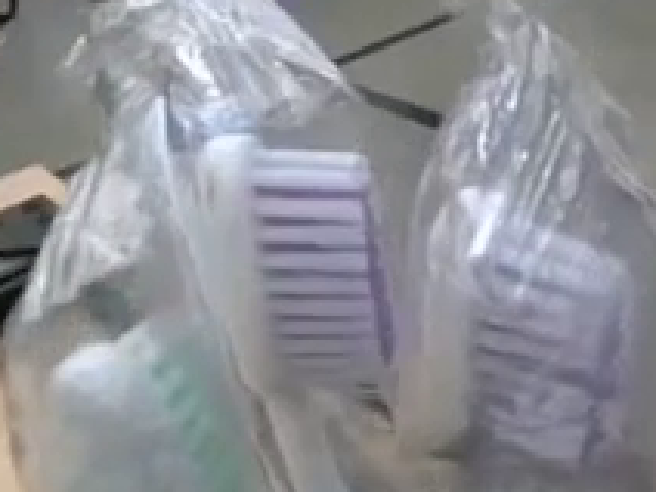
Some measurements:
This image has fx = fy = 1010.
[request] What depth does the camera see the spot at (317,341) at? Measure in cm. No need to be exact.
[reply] About 13 centimetres.
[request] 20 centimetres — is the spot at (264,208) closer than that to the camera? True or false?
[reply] True.
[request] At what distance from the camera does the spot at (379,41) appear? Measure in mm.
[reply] About 3361 millimetres.
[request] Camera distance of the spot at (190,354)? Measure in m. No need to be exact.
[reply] About 0.14 metres.
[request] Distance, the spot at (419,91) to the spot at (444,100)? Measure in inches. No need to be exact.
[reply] About 5 inches.
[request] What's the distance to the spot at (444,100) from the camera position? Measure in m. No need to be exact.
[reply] About 2.84 metres.
